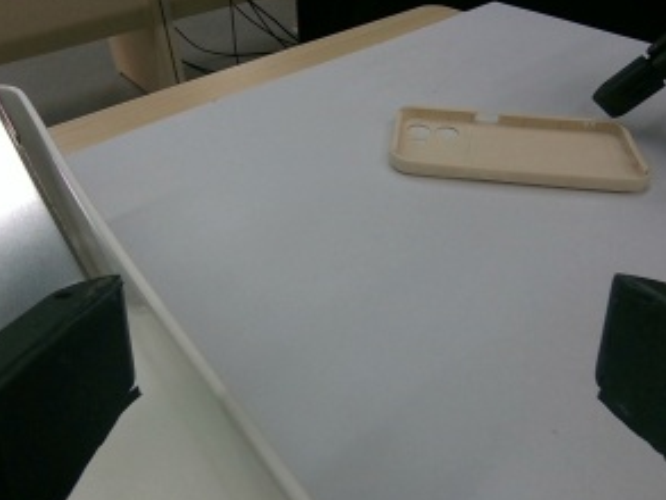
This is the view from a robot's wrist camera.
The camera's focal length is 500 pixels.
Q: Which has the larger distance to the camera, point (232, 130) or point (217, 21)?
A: Point (217, 21)
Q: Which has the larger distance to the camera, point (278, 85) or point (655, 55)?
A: Point (278, 85)
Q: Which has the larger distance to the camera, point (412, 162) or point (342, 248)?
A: Point (412, 162)
